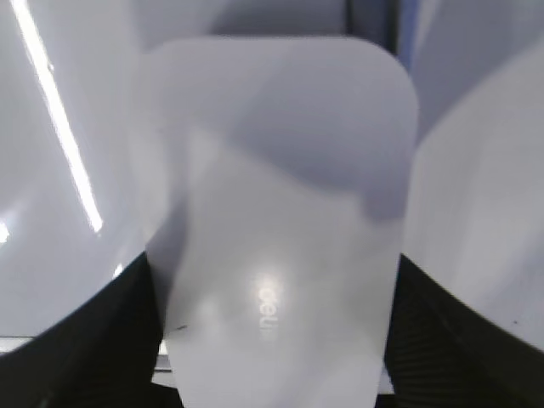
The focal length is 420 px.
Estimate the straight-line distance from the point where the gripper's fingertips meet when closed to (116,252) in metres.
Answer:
0.072

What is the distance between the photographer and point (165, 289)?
0.105 m

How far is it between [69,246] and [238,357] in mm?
86

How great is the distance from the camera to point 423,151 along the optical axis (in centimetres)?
13.6

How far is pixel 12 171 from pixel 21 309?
7.5 centimetres

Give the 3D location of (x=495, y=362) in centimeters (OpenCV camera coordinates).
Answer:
(3.5, 2.8, 6.7)

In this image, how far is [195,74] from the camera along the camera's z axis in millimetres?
83

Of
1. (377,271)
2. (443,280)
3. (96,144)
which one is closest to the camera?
(377,271)

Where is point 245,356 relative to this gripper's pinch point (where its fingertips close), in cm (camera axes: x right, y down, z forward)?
(-0.7, 2.1, -0.6)

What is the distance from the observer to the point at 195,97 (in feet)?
0.277

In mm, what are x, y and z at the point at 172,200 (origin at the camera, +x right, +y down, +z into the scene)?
(-23, 3, 94)

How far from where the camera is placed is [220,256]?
0.325 feet

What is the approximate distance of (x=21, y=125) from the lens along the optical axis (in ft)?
0.440

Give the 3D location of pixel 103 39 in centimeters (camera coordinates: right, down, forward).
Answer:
(-4.7, -4.1, 11.7)

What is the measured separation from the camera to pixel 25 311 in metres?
0.185

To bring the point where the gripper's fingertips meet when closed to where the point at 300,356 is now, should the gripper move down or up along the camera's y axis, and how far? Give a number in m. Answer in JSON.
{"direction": "down", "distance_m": 0.020}

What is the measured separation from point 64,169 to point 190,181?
7.3 centimetres

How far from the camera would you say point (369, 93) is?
81mm

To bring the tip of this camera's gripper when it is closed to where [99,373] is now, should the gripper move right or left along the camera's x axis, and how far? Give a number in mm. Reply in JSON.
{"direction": "left", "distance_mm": 30}

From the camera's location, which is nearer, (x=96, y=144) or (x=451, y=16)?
(x=451, y=16)

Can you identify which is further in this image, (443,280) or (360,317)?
(443,280)

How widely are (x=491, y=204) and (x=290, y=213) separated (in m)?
0.088

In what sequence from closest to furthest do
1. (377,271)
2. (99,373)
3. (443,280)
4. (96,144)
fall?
(99,373) < (377,271) < (96,144) < (443,280)

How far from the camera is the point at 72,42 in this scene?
0.118 meters

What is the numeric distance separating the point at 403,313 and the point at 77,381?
67mm

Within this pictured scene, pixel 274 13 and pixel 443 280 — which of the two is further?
pixel 443 280

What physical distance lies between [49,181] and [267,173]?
94 millimetres
